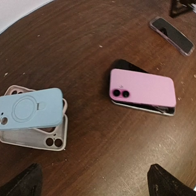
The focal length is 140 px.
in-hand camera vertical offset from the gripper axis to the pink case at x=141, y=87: 0.005 m up
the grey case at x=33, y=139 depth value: 0.251 m
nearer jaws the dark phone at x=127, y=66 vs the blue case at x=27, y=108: the blue case
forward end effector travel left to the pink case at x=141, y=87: 0.191 m
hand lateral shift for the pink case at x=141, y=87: 0.092 m right
